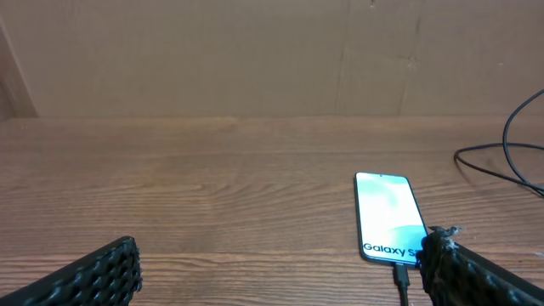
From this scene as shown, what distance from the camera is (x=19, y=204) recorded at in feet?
1.197

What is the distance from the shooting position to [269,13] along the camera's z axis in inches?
20.73

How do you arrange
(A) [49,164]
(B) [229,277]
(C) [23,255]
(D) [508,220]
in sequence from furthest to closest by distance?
1. (A) [49,164]
2. (D) [508,220]
3. (C) [23,255]
4. (B) [229,277]

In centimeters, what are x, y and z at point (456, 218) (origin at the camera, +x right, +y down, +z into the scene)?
(23.0, 8.2, 34.1)

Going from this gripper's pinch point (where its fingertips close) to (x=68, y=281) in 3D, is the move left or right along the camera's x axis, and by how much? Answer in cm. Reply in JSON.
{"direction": "left", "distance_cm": 4.5}

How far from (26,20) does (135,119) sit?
0.841ft

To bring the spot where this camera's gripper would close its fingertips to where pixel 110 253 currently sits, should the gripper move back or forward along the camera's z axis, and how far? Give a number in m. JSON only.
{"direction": "back", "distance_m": 0.019}

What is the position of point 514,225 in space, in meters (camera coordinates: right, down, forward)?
(0.293, 0.088, 0.331)

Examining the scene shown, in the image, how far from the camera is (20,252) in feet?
0.977

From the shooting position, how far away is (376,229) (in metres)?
0.317

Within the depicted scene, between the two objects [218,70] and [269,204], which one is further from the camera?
[218,70]

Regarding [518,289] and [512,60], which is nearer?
[518,289]

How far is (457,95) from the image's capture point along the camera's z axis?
0.614 m

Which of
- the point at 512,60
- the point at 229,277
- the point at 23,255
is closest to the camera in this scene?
the point at 229,277

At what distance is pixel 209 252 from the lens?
29.9 cm

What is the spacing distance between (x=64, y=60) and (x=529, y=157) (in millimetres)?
890

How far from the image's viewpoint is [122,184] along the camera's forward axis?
15.90 inches

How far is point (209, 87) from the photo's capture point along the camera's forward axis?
23.30 inches

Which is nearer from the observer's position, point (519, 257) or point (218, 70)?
point (519, 257)

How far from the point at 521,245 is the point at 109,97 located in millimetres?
733

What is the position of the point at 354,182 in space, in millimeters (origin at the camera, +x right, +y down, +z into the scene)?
(120, 43, 407)

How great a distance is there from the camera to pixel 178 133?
0.546 metres

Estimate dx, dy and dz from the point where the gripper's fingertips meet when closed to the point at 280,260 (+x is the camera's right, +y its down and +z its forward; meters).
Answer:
(0.010, 0.079, 0.195)

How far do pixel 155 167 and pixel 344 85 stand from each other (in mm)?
413

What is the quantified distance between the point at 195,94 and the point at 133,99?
0.444ft

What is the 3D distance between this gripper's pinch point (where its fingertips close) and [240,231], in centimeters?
23.9

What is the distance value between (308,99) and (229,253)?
0.407 metres
